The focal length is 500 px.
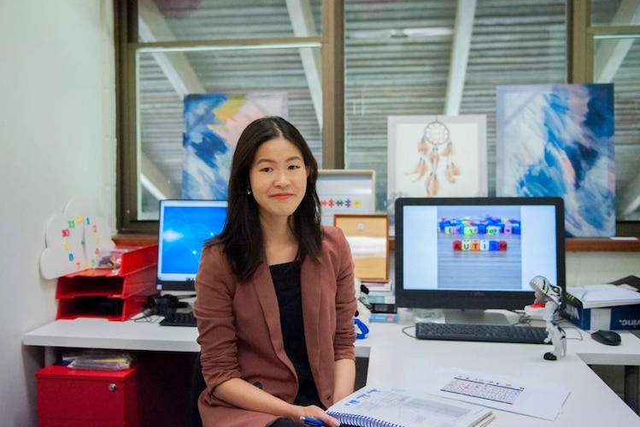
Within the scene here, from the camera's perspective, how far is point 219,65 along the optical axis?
2.66 m

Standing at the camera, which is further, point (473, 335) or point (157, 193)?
point (157, 193)

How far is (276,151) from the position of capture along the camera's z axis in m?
1.36

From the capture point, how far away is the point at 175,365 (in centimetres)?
230

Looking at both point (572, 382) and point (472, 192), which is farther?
point (472, 192)

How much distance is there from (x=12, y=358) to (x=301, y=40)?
6.01 ft

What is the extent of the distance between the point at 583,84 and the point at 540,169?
17.1 inches

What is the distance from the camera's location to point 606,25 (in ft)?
7.52

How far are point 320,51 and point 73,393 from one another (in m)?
1.82

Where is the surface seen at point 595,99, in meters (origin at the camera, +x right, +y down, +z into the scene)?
(1.25, -0.51, 2.23)

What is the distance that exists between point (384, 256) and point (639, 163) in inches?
51.6

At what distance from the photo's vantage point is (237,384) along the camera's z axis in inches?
51.9

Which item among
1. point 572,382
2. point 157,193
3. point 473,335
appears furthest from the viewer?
point 157,193

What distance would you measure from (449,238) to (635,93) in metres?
1.27

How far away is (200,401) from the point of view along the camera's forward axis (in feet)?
4.56

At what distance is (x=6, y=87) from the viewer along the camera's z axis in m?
1.77

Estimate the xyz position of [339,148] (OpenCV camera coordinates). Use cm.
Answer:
(10, -33, 249)

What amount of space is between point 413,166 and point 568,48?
94cm

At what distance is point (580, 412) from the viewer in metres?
1.13

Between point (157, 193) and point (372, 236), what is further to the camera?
point (157, 193)

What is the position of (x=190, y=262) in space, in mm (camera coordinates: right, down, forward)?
(-552, 207, 2139)

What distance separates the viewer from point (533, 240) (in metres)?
1.83

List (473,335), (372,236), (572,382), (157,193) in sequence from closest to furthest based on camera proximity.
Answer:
(572,382) < (473,335) < (372,236) < (157,193)
